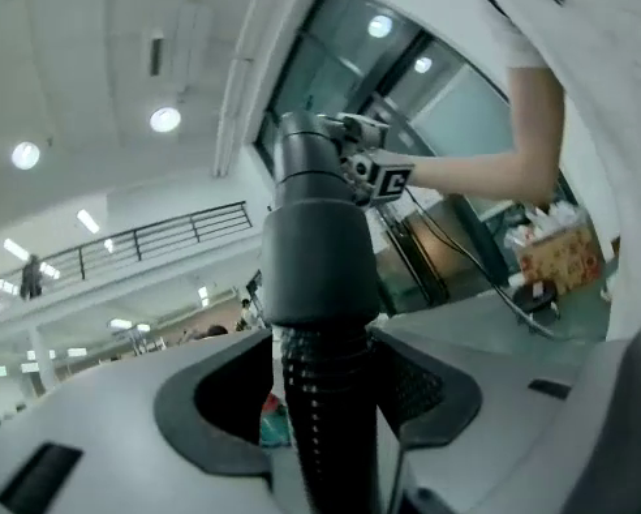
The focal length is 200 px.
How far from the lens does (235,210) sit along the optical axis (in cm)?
471.9

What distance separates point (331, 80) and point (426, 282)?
3258 millimetres

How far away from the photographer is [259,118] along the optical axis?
11.571 ft

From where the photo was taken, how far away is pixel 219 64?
2476 mm

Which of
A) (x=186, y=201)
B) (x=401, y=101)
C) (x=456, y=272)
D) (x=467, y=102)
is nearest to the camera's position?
(x=467, y=102)

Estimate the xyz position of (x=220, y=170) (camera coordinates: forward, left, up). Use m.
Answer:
(4.696, 2.721, 2.304)

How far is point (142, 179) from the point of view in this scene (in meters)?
3.59

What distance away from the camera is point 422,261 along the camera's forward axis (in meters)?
2.36

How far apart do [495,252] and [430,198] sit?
921 millimetres

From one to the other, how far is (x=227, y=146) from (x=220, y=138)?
1.051 ft

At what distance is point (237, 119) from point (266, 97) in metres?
0.83

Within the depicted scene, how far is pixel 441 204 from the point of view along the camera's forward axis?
1.93 metres

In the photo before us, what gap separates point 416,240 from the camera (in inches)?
91.53

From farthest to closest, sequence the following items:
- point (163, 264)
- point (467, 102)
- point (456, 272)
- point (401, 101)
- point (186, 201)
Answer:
1. point (186, 201)
2. point (163, 264)
3. point (456, 272)
4. point (401, 101)
5. point (467, 102)

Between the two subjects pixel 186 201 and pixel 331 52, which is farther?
pixel 186 201

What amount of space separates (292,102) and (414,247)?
331.9cm

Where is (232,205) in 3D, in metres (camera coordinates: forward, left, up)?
(4.689, 2.260, 1.288)

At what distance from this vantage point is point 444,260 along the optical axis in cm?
217.0

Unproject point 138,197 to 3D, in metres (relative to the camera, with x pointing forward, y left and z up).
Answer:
(3.560, 4.326, 1.292)

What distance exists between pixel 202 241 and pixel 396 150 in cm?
400.0

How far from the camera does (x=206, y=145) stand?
4122mm

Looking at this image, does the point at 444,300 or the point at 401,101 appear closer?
the point at 401,101

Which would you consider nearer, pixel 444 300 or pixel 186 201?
pixel 444 300
